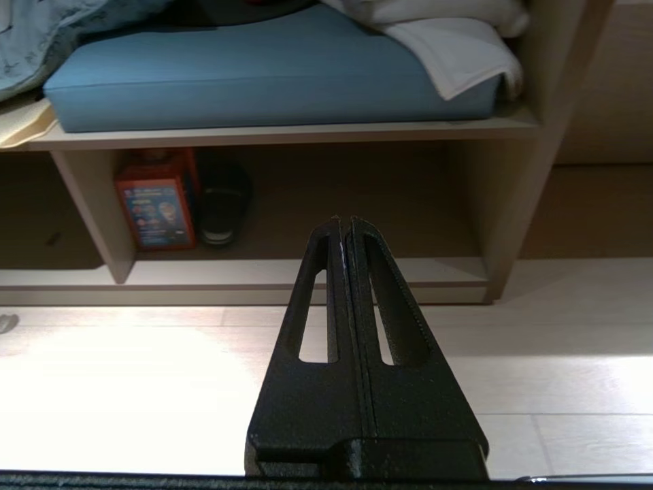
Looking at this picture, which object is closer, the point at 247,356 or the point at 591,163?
the point at 247,356

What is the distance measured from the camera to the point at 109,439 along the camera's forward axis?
77.3 centimetres

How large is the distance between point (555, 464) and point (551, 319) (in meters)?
0.309

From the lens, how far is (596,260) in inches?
41.88

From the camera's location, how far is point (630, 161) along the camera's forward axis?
132.5 centimetres

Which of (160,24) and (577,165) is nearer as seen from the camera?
(160,24)

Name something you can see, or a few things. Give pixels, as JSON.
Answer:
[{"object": "shoe shelf", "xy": [290, 272]}]

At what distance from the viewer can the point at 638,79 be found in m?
1.166

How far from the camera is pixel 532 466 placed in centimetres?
73.5

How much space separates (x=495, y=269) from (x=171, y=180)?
68.5 centimetres

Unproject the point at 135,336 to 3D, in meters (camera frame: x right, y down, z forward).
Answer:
(-0.412, 0.197, 0.934)

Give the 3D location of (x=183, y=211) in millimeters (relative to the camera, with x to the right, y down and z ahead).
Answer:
(-311, -74, 954)

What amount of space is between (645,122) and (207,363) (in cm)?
130.1

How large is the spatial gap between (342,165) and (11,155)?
961 mm

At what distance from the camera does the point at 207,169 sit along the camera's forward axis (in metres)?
1.101

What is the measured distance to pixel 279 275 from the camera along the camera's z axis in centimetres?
95.9

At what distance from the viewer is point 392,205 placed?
3.669 feet

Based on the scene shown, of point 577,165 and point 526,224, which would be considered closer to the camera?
point 526,224
